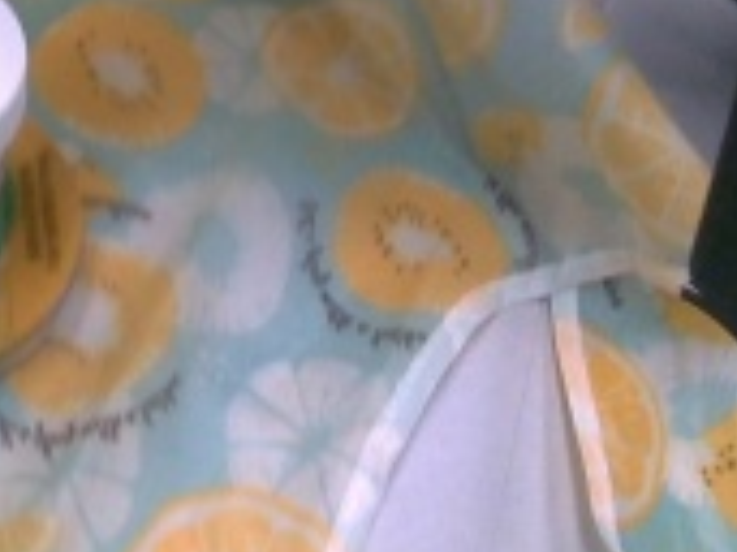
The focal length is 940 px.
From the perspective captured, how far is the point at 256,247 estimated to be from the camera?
235mm

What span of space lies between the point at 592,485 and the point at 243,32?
5.91 inches

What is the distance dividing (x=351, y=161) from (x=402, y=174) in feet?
0.049

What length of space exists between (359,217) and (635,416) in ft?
0.275

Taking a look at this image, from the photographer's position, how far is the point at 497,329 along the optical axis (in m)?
0.253

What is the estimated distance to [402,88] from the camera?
273 mm

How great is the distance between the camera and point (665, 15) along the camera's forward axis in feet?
1.098

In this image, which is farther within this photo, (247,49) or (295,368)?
(247,49)

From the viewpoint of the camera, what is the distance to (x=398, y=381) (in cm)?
23.3

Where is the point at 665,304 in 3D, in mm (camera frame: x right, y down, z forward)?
(75, 6, 264)

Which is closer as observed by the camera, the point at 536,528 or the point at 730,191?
the point at 730,191

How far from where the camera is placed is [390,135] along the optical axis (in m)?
0.267

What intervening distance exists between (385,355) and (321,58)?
0.092m

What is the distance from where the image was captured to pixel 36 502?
0.632 ft

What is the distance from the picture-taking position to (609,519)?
0.240m

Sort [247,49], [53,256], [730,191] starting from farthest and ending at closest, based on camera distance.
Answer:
[247,49], [53,256], [730,191]

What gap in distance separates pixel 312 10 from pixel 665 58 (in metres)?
0.122

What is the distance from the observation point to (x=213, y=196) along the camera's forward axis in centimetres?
23.8

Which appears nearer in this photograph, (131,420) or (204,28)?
(131,420)

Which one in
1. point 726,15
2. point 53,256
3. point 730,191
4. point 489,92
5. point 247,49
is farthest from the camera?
point 726,15

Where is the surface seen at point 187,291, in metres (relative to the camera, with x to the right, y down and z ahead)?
(-0.044, 0.004, 0.223)

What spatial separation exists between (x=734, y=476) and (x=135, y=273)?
0.154m

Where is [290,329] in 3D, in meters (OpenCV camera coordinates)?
(-0.020, 0.013, 0.230)
